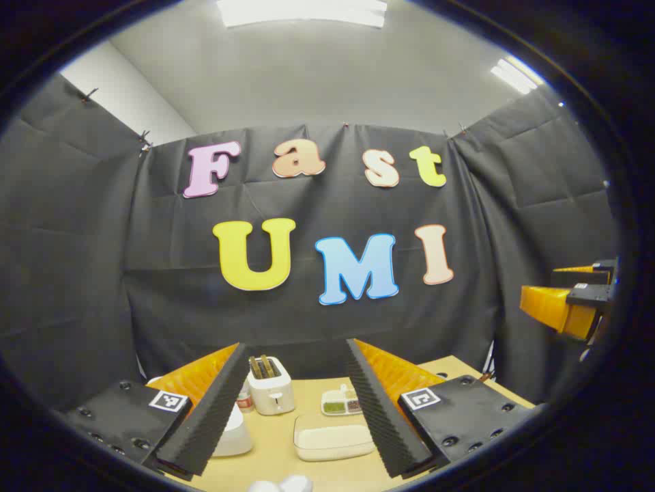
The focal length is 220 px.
For this image, is the camera closer to the surface at (x=326, y=288) or not, when compared with the white toaster seen at (x=270, y=387)? Reply YES or NO.
NO
How far into the scene is the small bottle seen at (x=245, y=400), counting from the camera?
51.8 centimeters
Quick one: depth of the surface at (x=128, y=184)?
76.5 centimeters
What is the distance between the camera and the surface at (x=380, y=197)?
98.3 centimeters
how far away is the surface at (x=181, y=209) from the camera in this shot
85.7 centimeters
Please estimate how far the small bottle seen at (x=245, y=400) lies from the white toaster seen at (x=270, y=387).
15.6 centimeters
Is the surface at (x=267, y=160) less than 50 centimeters out from the lens? Reply YES or NO.
NO
